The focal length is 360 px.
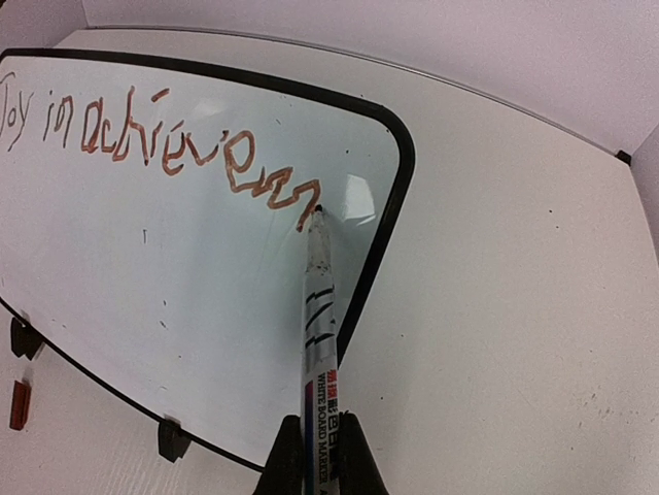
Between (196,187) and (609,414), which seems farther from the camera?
(609,414)

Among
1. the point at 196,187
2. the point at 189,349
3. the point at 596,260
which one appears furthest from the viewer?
the point at 596,260

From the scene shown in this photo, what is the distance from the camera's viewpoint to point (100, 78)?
0.141m

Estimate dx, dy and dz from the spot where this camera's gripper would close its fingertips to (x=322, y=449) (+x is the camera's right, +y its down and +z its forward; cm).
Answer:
(-0.2, -0.3, -1.8)

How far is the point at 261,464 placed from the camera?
195mm

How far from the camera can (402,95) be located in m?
0.436

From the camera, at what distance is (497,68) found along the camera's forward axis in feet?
1.505

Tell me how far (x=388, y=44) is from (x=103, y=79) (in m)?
0.472

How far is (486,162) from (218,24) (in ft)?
1.642

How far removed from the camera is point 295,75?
1.443 feet

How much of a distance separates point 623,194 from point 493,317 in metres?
0.350

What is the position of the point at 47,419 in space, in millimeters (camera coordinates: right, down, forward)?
(-222, 138, 203)

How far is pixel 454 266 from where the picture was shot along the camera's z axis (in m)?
0.308

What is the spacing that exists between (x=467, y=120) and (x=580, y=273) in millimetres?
243

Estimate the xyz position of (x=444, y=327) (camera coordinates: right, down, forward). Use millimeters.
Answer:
(100, 65, 277)

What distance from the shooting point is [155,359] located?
186mm

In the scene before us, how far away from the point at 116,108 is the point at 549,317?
37.2 cm

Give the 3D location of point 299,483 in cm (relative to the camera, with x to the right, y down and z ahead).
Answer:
(-0.5, 5.4, 6.9)

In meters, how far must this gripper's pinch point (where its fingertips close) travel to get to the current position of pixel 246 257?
0.083

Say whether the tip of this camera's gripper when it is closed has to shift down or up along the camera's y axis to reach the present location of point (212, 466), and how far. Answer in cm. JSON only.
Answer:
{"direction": "down", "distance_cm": 10.1}

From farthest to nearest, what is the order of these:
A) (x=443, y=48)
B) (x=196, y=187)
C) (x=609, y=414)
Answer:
(x=443, y=48) > (x=609, y=414) > (x=196, y=187)

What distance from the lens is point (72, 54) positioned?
0.142 meters

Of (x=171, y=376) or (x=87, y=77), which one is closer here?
(x=87, y=77)

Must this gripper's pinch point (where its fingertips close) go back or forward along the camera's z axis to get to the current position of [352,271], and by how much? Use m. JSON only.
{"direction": "forward", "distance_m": 0.049}

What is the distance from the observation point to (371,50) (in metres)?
0.506

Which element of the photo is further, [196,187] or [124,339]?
[124,339]

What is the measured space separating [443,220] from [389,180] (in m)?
0.225
